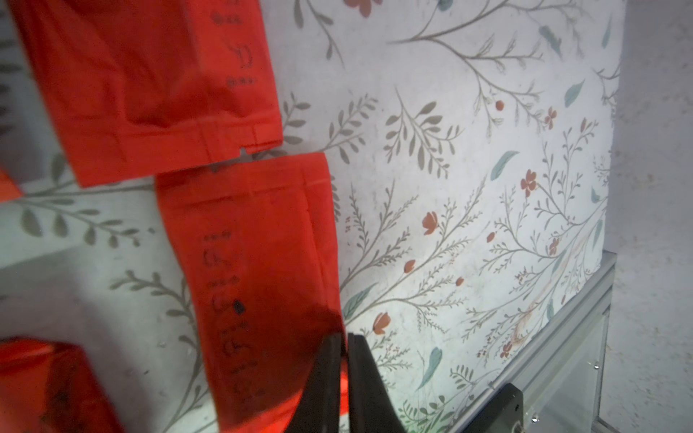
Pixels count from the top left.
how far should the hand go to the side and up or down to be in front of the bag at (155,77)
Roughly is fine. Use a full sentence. The end effector points straight at the bag at (155,77) after shifting 0.05 m to the left and 0.09 m up.
